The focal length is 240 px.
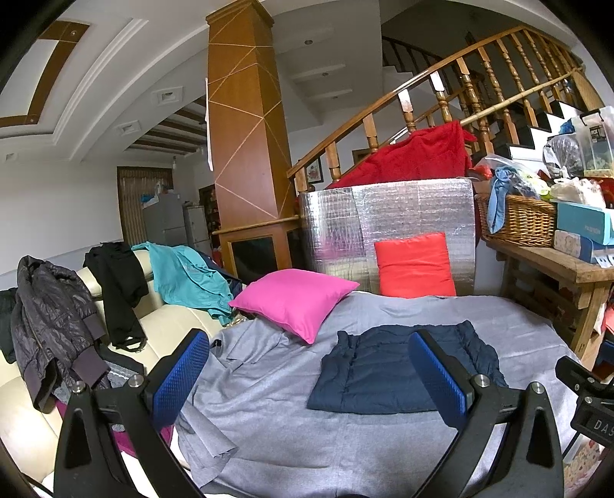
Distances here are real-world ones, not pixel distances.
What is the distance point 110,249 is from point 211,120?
97.8cm

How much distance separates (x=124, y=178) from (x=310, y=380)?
485.3 cm

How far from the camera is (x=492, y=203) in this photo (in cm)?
71.3

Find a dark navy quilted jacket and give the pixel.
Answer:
(388,371)

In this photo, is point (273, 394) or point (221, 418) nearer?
point (221, 418)

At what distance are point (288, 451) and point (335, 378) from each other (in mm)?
213

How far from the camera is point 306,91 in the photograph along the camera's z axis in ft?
10.315

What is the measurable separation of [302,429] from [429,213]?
1169 mm

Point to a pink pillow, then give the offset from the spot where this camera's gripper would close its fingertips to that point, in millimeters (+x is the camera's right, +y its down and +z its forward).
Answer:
[295,302], offset (-41, 108, 706)

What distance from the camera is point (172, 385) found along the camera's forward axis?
2.82 inches

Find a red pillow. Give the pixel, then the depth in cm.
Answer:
[414,264], 111.4 cm

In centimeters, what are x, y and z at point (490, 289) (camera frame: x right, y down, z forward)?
(112.1, 16.6, 111.2)

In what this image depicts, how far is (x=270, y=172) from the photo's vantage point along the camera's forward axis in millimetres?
1143

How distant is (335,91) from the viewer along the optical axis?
10.612ft

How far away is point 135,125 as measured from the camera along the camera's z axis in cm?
231.3

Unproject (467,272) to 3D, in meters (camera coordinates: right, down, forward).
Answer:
(0.919, 0.056, 1.124)

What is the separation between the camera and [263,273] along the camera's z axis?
1315mm

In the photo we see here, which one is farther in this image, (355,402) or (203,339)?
(355,402)

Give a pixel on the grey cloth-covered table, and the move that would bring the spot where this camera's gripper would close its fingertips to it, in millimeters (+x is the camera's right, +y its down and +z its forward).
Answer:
[291,433], offset (-34, 350, 299)

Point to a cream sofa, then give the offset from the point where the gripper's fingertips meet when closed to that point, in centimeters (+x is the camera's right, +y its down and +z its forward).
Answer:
[165, 318], offset (-50.9, 16.5, 58.9)

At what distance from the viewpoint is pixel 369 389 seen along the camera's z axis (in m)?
0.460

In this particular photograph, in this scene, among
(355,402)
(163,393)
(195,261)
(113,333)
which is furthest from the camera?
(195,261)
